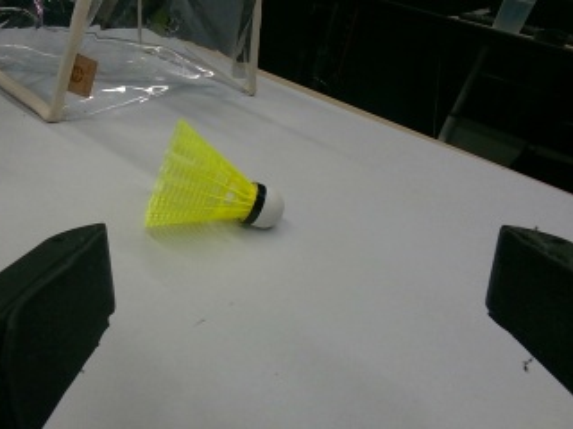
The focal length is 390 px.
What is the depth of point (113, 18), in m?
0.356
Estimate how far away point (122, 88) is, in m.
0.387
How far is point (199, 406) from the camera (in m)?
0.147
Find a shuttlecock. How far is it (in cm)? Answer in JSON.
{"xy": [212, 188], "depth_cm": 22.5}
